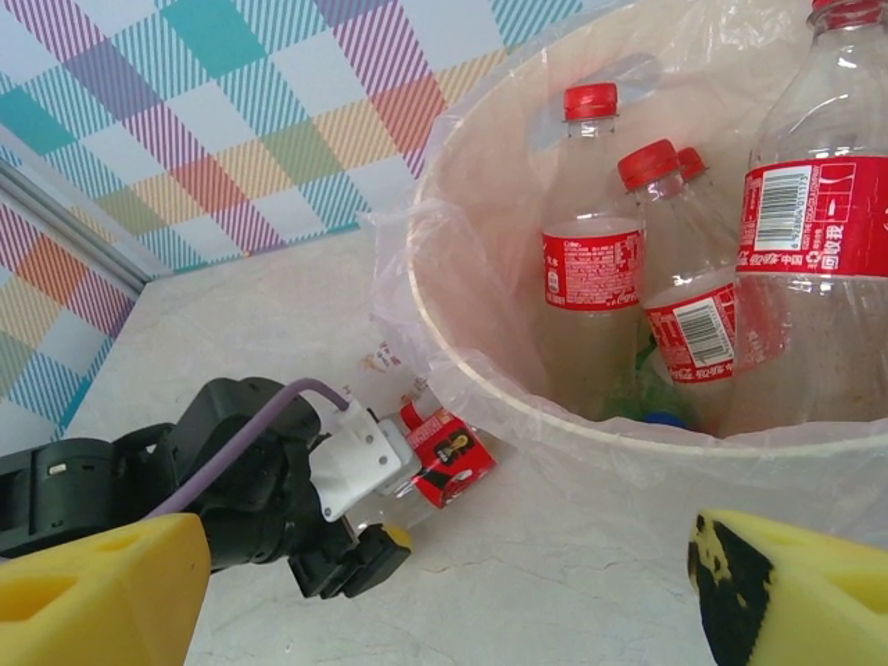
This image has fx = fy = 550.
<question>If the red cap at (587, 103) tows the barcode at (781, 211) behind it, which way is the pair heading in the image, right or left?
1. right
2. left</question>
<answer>2</answer>
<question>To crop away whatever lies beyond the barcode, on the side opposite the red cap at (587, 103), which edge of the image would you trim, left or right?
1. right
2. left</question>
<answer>1</answer>
